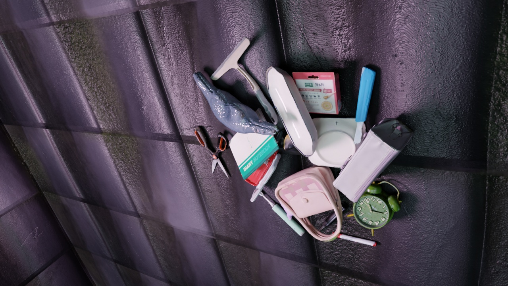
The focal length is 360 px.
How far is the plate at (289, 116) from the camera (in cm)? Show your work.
Edge pixels: (270, 66), (311, 155)
True size across the view ≈ 26.8 cm
Apparent size = √((311 − 270)² + (155 − 66)²) = 98 px
Depth = focal length × true size / apparent size = 360 × 26.8 / 98 = 98.4 cm
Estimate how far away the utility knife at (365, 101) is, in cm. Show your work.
Edge pixels: (369, 68), (355, 144)
True size across the view ≈ 20.0 cm
Apparent size = √((369 − 355)² + (144 − 68)²) = 77 px
Depth = focal length × true size / apparent size = 360 × 20.0 / 77 = 93.5 cm
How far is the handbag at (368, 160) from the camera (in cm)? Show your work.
Edge pixels: (401, 122), (341, 192)
True size across the view ≈ 23.8 cm
Apparent size = √((401 − 341)² + (192 − 122)²) = 92 px
Depth = focal length × true size / apparent size = 360 × 23.8 / 92 = 93.1 cm
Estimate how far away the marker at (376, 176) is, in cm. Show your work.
Edge pixels: (338, 175), (380, 176)
True size across the view ≈ 12.3 cm
Apparent size = √((380 − 338)² + (176 − 175)²) = 42 px
Depth = focal length × true size / apparent size = 360 × 12.3 / 42 = 105.4 cm
